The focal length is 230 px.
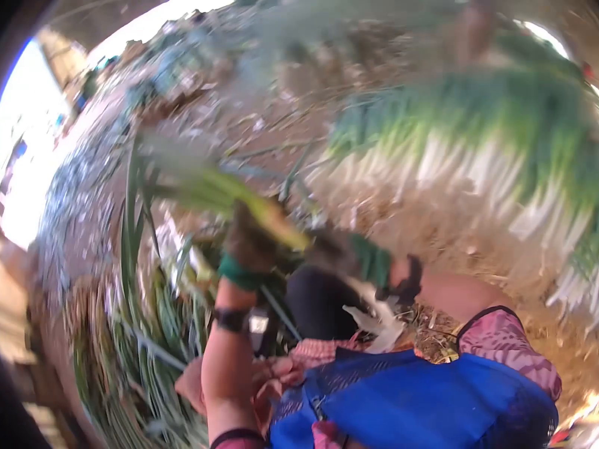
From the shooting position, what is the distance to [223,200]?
0.342 m

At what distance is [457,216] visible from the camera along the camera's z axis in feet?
1.835

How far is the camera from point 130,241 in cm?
32.1

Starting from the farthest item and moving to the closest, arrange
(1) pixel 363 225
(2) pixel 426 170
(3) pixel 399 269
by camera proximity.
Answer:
1. (1) pixel 363 225
2. (2) pixel 426 170
3. (3) pixel 399 269

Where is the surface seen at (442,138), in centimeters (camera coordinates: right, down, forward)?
(51.0, -32.0, 67.5)

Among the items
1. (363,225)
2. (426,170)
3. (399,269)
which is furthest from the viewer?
(363,225)

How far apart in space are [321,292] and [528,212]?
64.7 cm

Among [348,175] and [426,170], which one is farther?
[348,175]

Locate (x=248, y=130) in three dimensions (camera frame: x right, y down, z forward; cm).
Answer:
(-34.4, -61.5, 140.2)

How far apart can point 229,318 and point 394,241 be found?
2.168 feet

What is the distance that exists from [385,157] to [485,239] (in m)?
0.489

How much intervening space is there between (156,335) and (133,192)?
0.557m

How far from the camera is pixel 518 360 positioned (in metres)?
0.110

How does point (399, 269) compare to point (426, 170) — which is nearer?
point (399, 269)

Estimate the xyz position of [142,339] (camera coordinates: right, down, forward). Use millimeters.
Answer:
(-575, 395, 601)

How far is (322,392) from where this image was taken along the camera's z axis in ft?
0.783

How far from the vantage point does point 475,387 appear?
0.131m

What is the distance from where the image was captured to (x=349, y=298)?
1.555 ft

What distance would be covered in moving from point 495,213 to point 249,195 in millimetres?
661

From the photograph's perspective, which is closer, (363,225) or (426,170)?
(426,170)

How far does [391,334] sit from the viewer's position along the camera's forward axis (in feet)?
1.312

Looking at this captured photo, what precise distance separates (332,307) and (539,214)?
65.7 centimetres

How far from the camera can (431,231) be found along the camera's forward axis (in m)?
0.639
